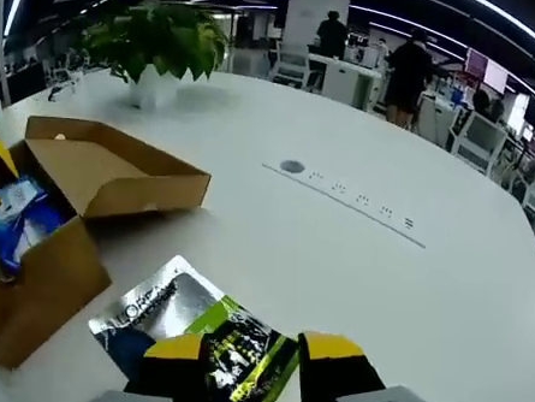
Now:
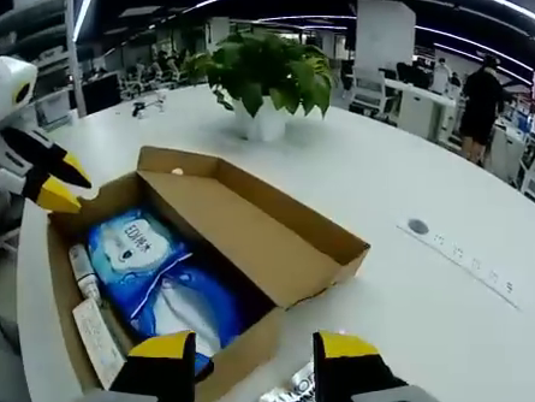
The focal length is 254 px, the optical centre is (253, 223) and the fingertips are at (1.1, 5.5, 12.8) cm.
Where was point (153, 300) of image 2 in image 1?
[18, 238]
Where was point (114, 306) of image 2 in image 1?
out of view
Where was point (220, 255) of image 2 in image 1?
[59, 190]
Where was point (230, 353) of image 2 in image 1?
[37, 256]
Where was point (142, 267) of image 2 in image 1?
[15, 214]
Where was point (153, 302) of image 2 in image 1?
[18, 240]
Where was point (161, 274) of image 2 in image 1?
[23, 214]
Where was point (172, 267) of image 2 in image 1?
[31, 208]
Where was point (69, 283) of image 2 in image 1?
out of view
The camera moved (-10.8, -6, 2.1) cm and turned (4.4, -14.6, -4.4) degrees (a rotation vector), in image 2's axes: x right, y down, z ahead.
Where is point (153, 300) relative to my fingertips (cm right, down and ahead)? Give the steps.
In image 1: (18, 238)
Lens distortion: too large to triangulate
Depth ≈ 22.2 cm
Right of the camera ≈ -9.6 cm
Down from the camera ≈ 7.4 cm
Offset = (right, down, depth) − fingertips = (-9.6, 7.4, 22.2) − (1.1, 5.5, 12.8) = (-10.7, 1.9, 9.4) cm
Would closing now pinch that exact spot? no
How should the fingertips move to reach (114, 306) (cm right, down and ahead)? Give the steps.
In image 1: out of view, so can't triangulate
Depth ≈ 25.5 cm
Right of the camera ≈ -16.3 cm
Down from the camera ≈ 9.8 cm
Offset = (right, down, depth) − fingertips = (-16.3, 9.8, 25.5) − (1.1, 5.5, 12.8) = (-17.4, 4.3, 12.7) cm
Would closing now pinch that exact spot? no
